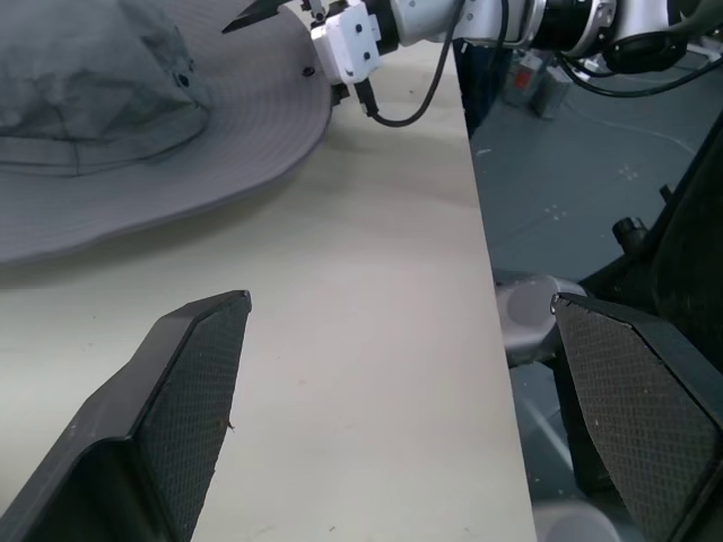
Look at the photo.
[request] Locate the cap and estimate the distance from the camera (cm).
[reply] <103, 103>, 26.8 centimetres
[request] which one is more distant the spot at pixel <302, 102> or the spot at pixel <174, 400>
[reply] the spot at pixel <302, 102>
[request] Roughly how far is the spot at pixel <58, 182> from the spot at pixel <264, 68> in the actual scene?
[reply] about 18.2 centimetres
